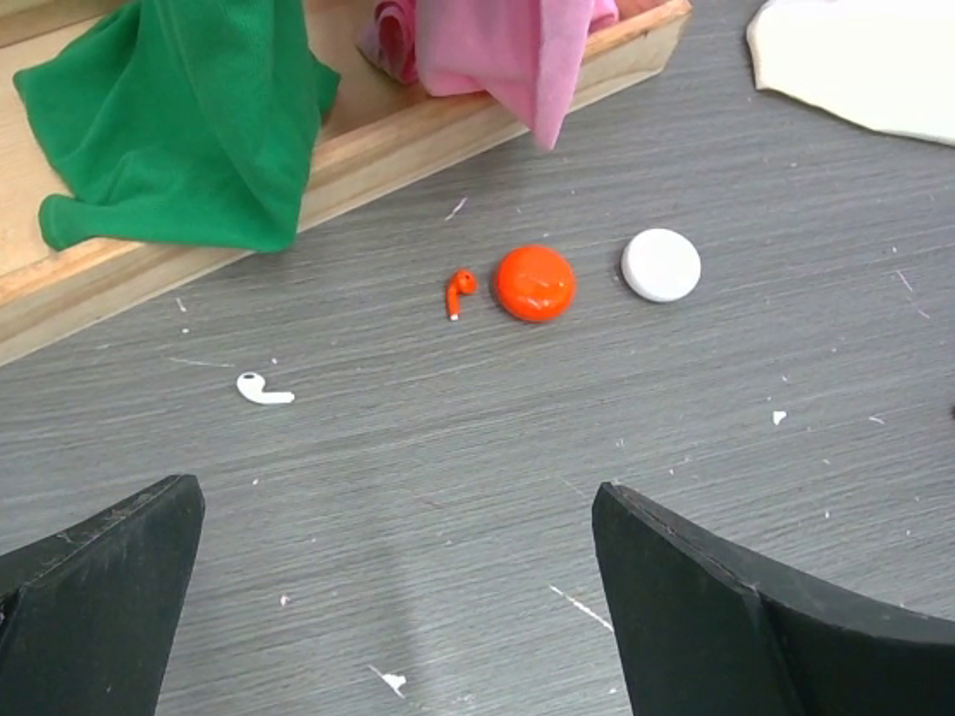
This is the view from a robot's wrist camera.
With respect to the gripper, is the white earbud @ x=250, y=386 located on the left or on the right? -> Should be left.
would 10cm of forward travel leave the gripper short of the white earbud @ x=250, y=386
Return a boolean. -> true
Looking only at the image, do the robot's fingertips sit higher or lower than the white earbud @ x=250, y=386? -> In the image, the robot's fingertips appear lower than the white earbud @ x=250, y=386.
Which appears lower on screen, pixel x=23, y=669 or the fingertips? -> Pixel x=23, y=669 is lower in the photo.
